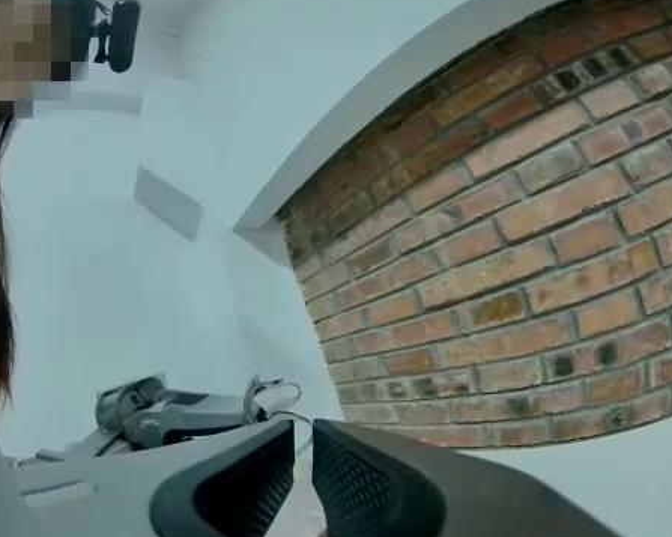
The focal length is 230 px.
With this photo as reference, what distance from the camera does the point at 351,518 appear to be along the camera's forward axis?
0.054 meters

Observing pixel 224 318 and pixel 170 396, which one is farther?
pixel 224 318

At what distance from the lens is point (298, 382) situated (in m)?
0.513

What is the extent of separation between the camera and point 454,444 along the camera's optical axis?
36.1 centimetres

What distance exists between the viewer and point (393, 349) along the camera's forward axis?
462mm

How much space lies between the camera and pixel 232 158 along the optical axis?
1.711 feet

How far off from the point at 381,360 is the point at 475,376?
0.199m

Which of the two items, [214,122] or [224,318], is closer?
[224,318]

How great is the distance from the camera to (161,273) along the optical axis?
438 millimetres

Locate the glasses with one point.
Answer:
(260, 394)

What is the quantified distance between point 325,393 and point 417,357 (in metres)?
0.273

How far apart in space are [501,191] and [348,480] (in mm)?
444

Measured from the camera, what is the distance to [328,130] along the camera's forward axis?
1.347 feet

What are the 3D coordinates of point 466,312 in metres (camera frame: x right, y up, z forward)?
(0.234, -0.070, 0.377)

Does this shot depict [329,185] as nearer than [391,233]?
No

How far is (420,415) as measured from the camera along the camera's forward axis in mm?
413

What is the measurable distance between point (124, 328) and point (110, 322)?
32mm

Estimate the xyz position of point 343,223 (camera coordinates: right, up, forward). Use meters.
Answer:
(0.018, 0.107, 0.544)
